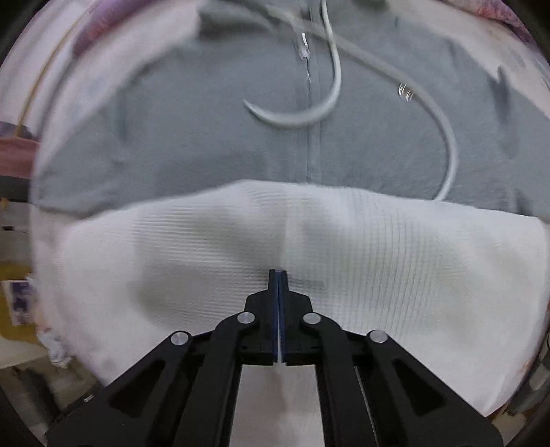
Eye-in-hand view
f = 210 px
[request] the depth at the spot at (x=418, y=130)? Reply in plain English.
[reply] Its depth is about 4.9 inches.
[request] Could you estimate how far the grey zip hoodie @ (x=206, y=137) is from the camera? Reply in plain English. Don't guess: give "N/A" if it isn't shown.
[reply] I'd say 6.2 inches.
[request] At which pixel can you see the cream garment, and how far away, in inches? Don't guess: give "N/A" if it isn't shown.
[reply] (x=377, y=258), 4.7 inches
